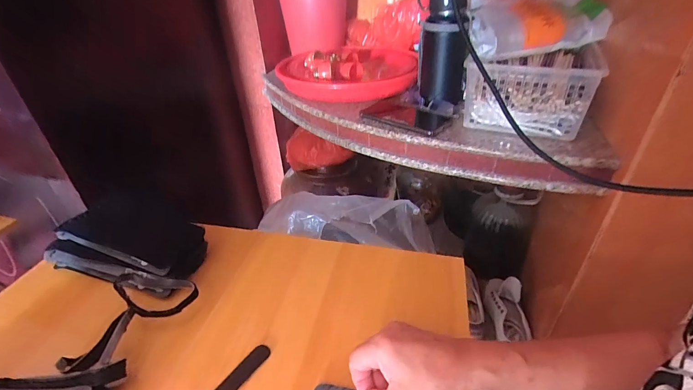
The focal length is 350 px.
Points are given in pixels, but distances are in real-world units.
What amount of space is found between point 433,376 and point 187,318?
0.290 metres

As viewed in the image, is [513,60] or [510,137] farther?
[513,60]

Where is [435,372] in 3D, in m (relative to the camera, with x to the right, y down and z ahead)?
(0.073, 0.145, 0.285)

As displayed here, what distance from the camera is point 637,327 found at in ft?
1.979

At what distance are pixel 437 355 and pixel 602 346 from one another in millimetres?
150

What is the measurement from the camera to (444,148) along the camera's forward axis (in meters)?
0.577

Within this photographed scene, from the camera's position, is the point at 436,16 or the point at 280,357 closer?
the point at 280,357

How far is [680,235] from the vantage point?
0.521m

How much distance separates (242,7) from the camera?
0.922 meters

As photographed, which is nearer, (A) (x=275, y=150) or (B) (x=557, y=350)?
(B) (x=557, y=350)

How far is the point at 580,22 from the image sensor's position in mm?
616

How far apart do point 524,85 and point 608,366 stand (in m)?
0.392

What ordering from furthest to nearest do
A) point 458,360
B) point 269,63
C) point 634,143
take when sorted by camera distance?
point 269,63 → point 634,143 → point 458,360

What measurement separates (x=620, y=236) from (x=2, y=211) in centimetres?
117.0

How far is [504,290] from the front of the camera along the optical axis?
0.884 metres

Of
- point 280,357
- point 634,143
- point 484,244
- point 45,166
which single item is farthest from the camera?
point 484,244

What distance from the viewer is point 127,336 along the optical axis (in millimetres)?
387

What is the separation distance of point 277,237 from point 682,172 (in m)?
0.566

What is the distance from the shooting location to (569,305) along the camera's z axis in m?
0.611

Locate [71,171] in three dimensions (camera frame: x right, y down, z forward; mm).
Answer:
(-476, -41, 604)

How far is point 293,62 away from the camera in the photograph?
0.919 m

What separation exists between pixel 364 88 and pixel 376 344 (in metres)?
0.532

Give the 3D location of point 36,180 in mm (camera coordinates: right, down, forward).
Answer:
(-582, -26, 656)
